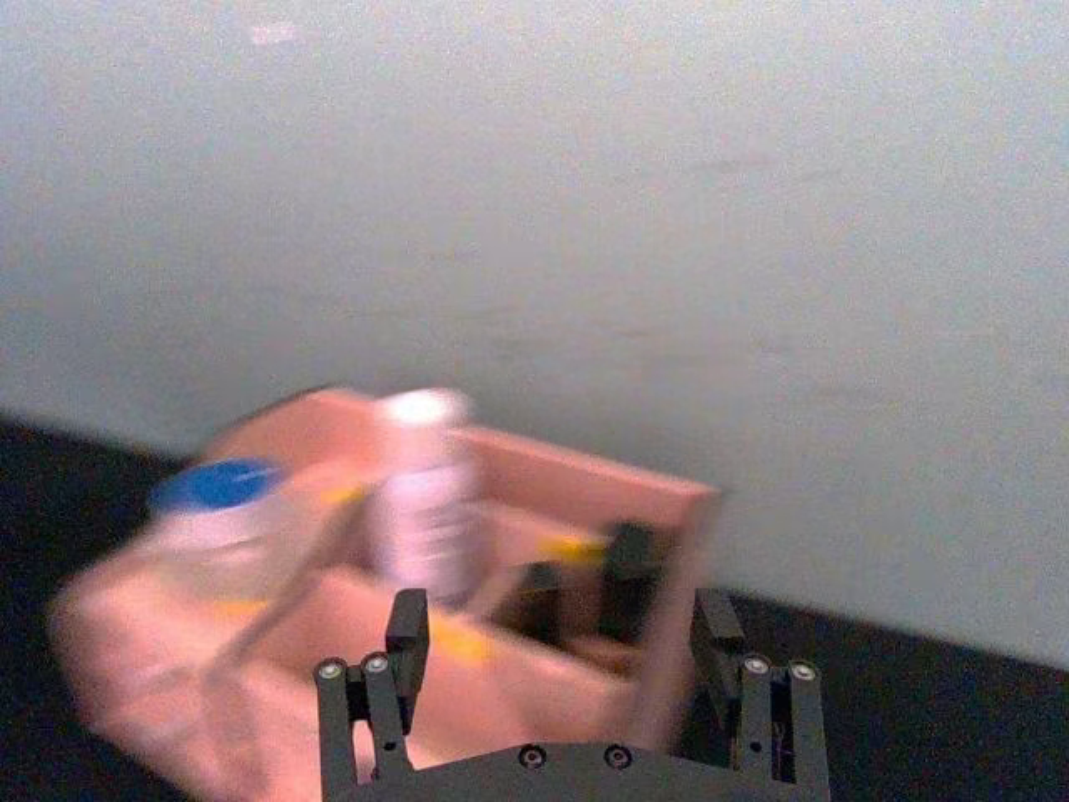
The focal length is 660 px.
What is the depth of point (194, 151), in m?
0.500
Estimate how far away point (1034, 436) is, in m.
0.365
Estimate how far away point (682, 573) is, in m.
0.280
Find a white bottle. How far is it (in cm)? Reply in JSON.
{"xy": [428, 547], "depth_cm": 30.5}
